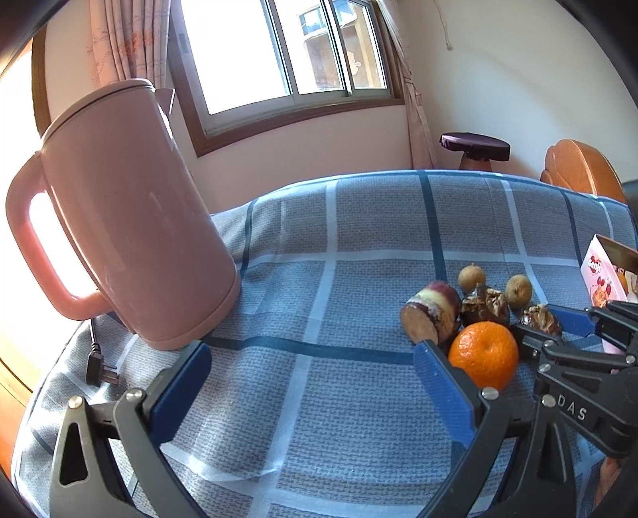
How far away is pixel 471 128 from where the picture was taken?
161.4cm

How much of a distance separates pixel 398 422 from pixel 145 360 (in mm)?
226

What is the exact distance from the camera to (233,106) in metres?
0.88

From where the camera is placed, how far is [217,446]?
0.379 ft

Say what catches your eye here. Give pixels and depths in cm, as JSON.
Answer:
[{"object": "pink kettle", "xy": [128, 219], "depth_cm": 14.0}]

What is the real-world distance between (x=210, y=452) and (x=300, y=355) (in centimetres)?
9.4

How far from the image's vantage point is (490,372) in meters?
0.10

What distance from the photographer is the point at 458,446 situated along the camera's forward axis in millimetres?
93

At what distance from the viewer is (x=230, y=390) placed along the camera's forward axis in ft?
0.48

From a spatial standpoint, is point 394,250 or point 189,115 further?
point 189,115

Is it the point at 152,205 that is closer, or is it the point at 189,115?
the point at 152,205

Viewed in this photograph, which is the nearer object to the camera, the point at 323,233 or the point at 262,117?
the point at 323,233

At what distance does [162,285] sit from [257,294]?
0.09 m

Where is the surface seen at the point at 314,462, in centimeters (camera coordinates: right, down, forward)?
(0.1, 10.7, 10.7)

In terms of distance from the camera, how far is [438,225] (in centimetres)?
21.7

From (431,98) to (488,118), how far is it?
1.887 feet

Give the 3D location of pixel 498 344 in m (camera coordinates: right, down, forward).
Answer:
(0.103, 0.040, 0.102)

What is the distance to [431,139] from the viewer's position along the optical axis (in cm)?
183.1
